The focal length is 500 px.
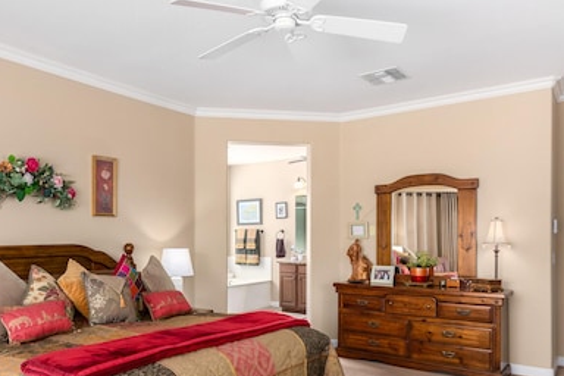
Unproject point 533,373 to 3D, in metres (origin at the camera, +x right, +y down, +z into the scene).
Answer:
(2.33, 1.73, 4.60)

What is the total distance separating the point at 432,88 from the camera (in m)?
5.00

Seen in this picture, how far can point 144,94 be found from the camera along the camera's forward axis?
4900 mm

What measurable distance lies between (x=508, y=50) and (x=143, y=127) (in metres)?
3.26

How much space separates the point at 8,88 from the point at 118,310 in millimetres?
1941

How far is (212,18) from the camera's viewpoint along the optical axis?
11.0ft

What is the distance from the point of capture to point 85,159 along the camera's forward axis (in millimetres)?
4313

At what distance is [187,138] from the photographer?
17.8ft

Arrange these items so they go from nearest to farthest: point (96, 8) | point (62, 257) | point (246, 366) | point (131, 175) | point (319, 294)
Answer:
1. point (246, 366)
2. point (96, 8)
3. point (62, 257)
4. point (131, 175)
5. point (319, 294)

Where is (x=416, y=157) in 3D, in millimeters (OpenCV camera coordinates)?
(1425, -307, 5437)

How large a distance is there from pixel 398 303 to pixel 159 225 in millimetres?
2510

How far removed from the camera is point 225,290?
18.1 feet

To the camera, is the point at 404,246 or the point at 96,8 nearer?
the point at 96,8

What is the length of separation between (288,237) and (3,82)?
5663mm

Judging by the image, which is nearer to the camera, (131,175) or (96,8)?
(96,8)

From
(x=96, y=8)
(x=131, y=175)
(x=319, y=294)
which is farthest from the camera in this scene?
(x=319, y=294)

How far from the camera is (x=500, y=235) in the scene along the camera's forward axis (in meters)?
4.79

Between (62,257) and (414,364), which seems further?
(414,364)

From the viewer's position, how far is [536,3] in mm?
3246

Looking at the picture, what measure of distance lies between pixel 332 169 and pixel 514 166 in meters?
1.91

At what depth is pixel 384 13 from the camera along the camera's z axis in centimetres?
333

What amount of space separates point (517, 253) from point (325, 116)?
250 centimetres

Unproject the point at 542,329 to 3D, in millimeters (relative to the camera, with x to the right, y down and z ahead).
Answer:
(2395, 1315, 4616)
